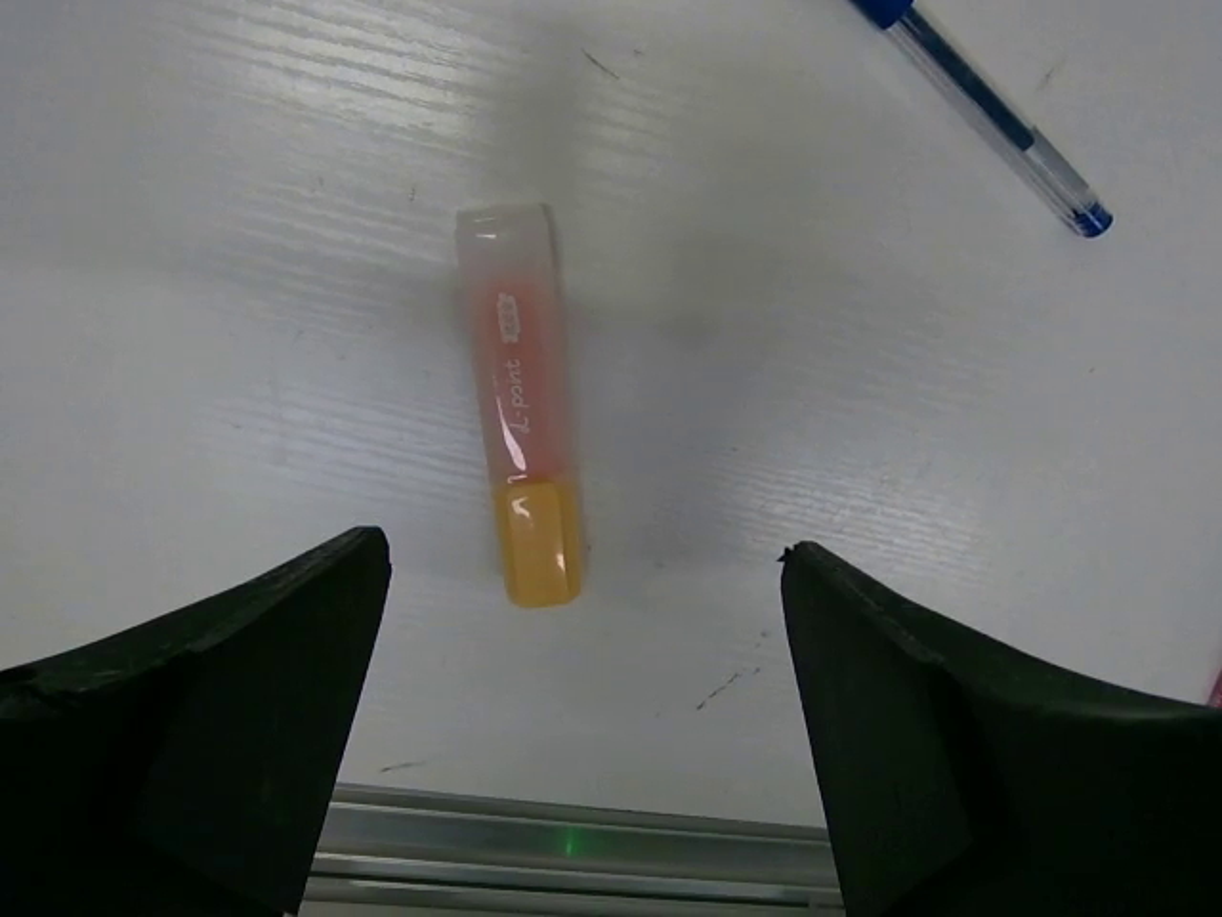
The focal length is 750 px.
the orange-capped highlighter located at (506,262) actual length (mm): 114
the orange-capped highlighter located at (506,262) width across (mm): 23
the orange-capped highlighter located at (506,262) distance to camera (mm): 200
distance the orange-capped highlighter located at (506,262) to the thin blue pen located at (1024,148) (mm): 142
